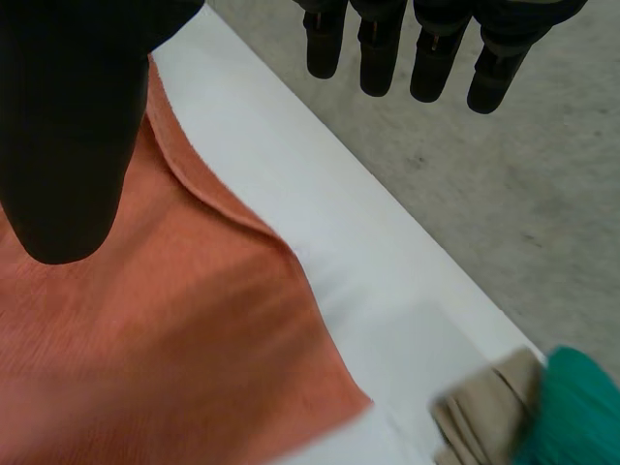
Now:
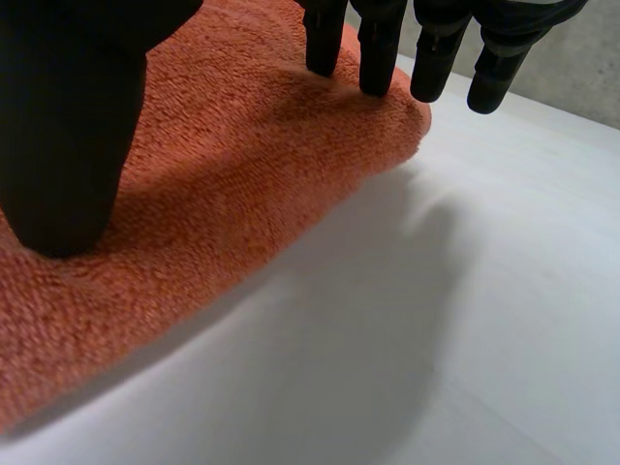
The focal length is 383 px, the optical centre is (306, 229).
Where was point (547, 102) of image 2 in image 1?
[337, 135]
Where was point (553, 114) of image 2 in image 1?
[328, 144]
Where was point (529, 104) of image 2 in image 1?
[318, 131]
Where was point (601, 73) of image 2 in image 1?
[370, 128]
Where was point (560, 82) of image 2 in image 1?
[347, 124]
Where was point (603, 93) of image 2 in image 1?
[368, 143]
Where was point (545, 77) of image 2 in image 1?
[341, 116]
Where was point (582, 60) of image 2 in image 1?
[363, 114]
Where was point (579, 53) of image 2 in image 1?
[362, 108]
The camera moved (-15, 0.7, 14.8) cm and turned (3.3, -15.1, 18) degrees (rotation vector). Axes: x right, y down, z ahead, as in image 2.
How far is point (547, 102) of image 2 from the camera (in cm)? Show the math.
Same point in image 1: (337, 135)
Lens distortion: small
Corrected for the turn = (337, 135) rotated by (-3.3, 15.1, -18) degrees = (411, 133)
Shift in x = 411 - 547 = -136 px
Pixels from centre = 411 - 306 = 105 px
Depth = (focal length · move right - pixels from centre · move ahead) / shift = (383 · (-15) - 105 · 14.8) / (-136) = (-5745 - 1554) / (-136) = -7299 / (-136) = 53.7 cm
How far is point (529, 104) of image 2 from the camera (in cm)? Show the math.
Same point in image 1: (318, 131)
Lens distortion: small
Corrected for the turn = (318, 131) rotated by (-3.3, 15.1, -18) degrees = (391, 136)
Shift in x = 391 - 529 = -138 px
Pixels from centre = 391 - 306 = 85 px
Depth = (focal length · move right - pixels from centre · move ahead) / shift = (383 · (-15) - 85 · 14.8) / (-138) = (-5745 - 1258) / (-138) = -7003 / (-138) = 50.7 cm
